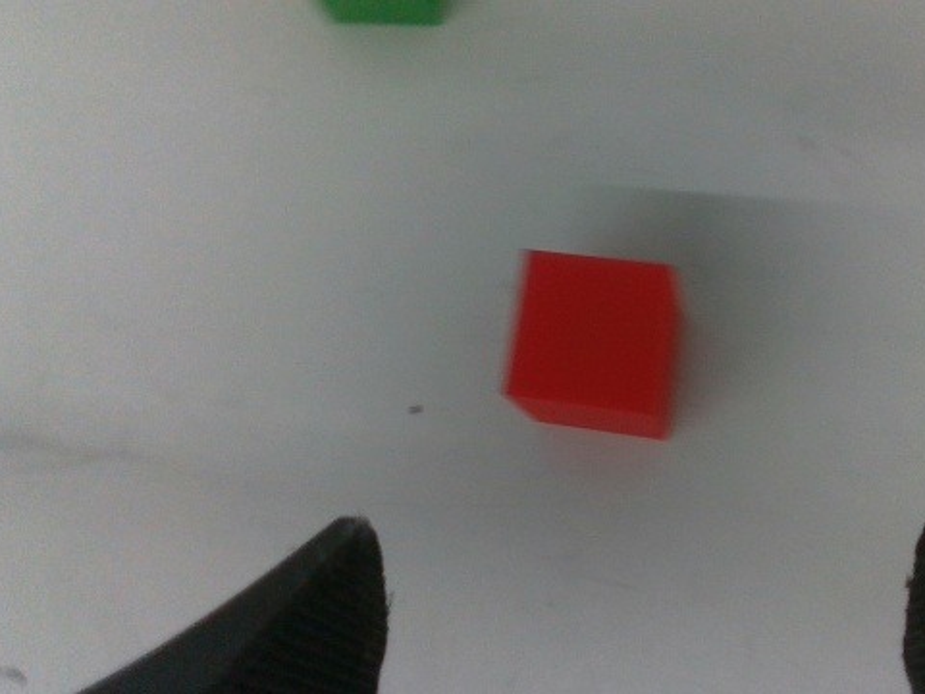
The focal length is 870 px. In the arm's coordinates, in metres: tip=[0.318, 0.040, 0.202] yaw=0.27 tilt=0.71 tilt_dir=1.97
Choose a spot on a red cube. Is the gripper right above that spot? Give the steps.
Red cube: at (590, 369)
Where the gripper would land: (685, 636)
Offset right in the image: about -0.025 m
Offset up in the image: about 0.076 m
Image right, in the arm's axes = (cos(yaw), sin(yaw)) = (cos(0.27), sin(0.27)) = (0.964, 0.267)
Image up, in the arm's axes = (-sin(yaw), cos(yaw)) = (-0.267, 0.964)
Move = offset right * image right + offset up * image up = -0.025 * (0.964, 0.267) + 0.076 * (-0.267, 0.964) = (-0.044, 0.067) m
New position = tip + move = (0.318, 0.040) + (-0.044, 0.067) = (0.274, 0.107) m
Distance to move = sqrt((-0.044)^2 + 0.067^2) = 0.080 m
Lined up (within 0.02 m)? 0.080 >= 0.02, so no
